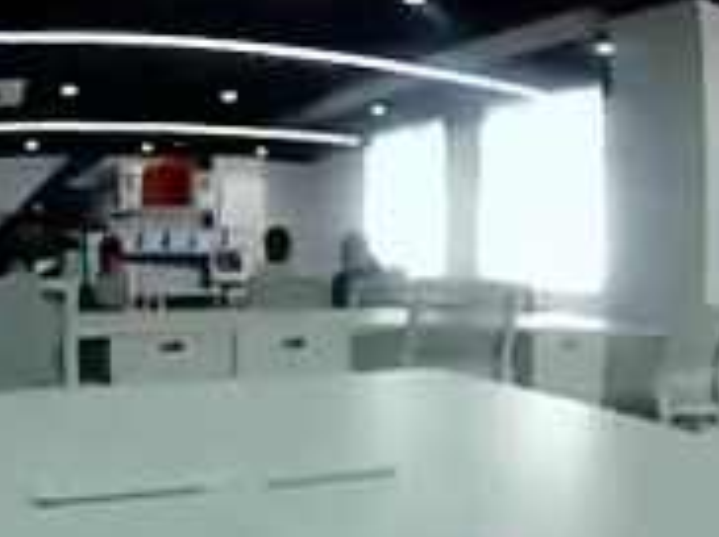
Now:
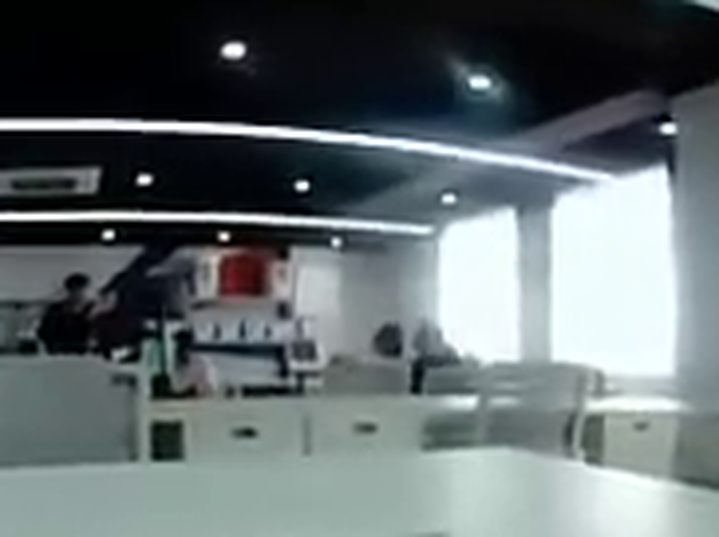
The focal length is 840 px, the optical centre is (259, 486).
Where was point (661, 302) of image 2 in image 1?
[591, 220]
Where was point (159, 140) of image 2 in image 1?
[85, 51]
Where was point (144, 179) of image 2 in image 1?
[68, 89]
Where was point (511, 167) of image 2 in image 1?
[444, 81]
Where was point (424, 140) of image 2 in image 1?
[357, 53]
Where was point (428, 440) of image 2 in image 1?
[357, 356]
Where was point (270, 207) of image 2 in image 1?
[195, 117]
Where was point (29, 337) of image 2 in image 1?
out of view
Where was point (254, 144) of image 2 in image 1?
[182, 55]
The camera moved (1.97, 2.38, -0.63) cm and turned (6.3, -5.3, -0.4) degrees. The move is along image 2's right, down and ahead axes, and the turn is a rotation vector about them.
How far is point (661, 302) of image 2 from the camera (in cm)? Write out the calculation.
Match in image 1: (591, 220)
Lens distortion: too large to triangulate
Estimated depth ~ 535.6 cm
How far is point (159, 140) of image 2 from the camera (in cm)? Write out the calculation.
Match in image 1: (85, 51)
Lens distortion: too large to triangulate
Estimated depth ~ 521.8 cm
